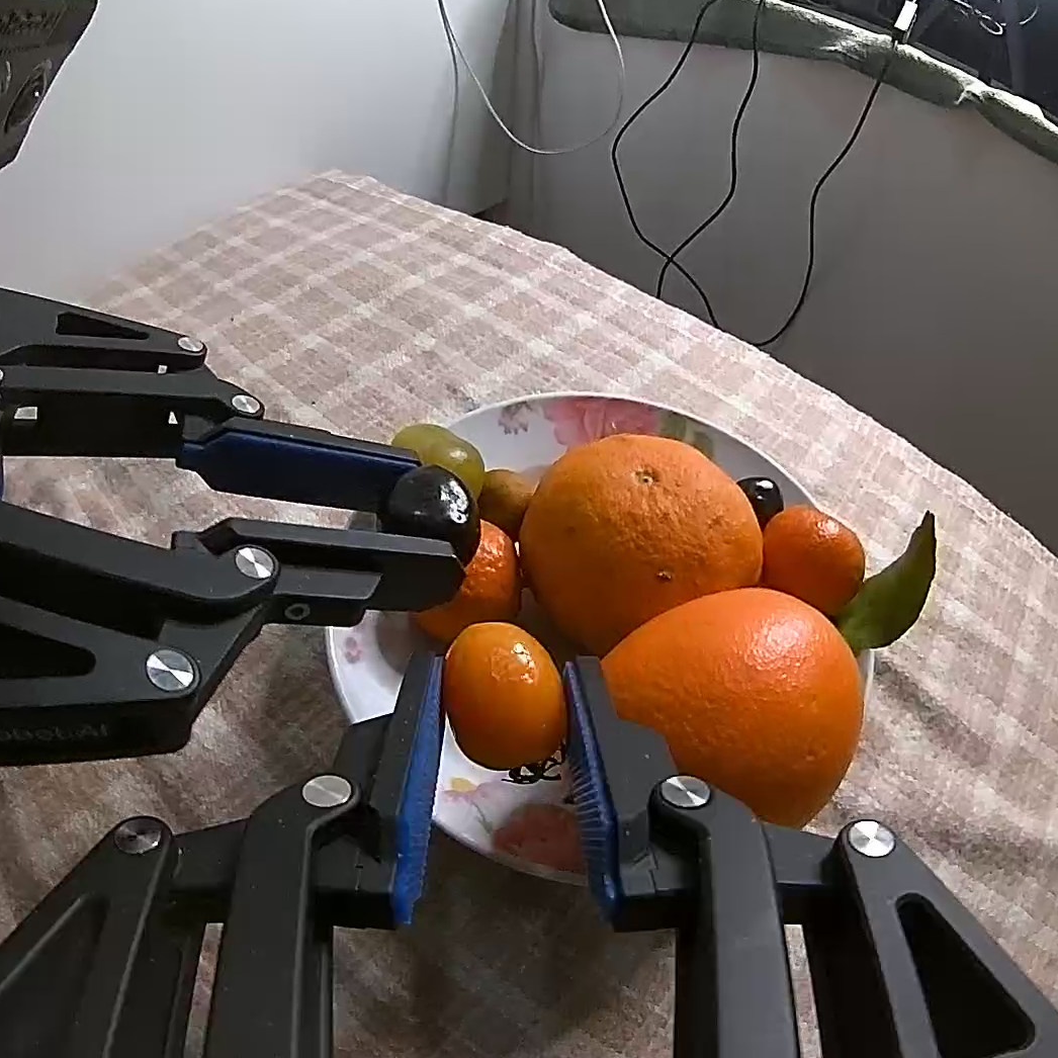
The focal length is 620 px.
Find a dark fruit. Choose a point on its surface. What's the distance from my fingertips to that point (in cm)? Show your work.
Where the fingertips would meet: at (502, 687), depth ≈ 12.9 cm
Dark fruit: at (428, 504), depth ≈ 13.5 cm
Ahead = object depth - fingertip depth = 13.5 - 12.9 = 0.6 cm
Right of the fingertips ≈ -1.6 cm
Down from the fingertips ≈ -3.9 cm
Total distance = sqrt(ahead^2 + right^2 + down^2) = sqrt(0.6^2 + (-1.6)^2 + (-3.9)^2) = 4.3 cm
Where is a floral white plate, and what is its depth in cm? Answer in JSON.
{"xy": [518, 819], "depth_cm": 14.8}
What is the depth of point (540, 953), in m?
0.143
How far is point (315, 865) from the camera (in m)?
0.066
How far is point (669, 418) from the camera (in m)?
0.237
